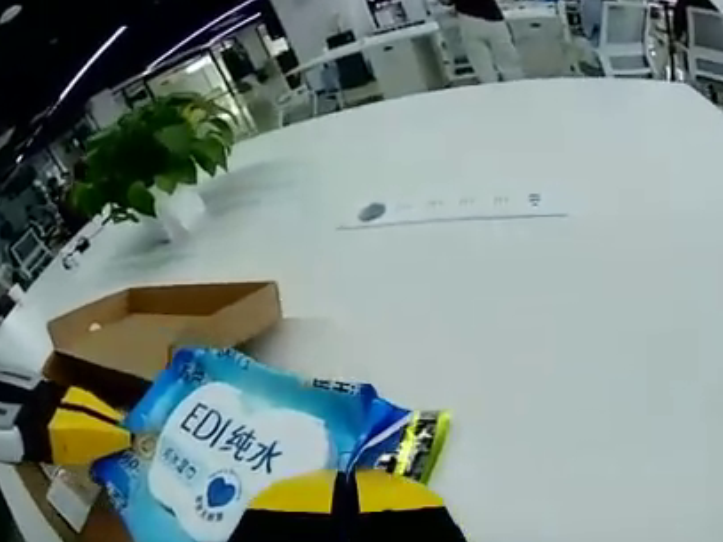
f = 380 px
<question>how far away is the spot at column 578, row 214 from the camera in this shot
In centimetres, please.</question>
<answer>It's 36.3 centimetres away.</answer>
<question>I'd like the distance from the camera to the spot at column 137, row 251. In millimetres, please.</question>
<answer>Estimated at 773 millimetres.</answer>
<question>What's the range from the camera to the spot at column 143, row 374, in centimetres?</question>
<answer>It's 26.1 centimetres away.</answer>
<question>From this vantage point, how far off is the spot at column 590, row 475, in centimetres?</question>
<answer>17.6 centimetres or so.</answer>
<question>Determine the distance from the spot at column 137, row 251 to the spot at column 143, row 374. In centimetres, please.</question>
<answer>Estimated: 63.4 centimetres.</answer>
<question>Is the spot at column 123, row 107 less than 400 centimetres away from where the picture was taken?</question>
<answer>No.</answer>
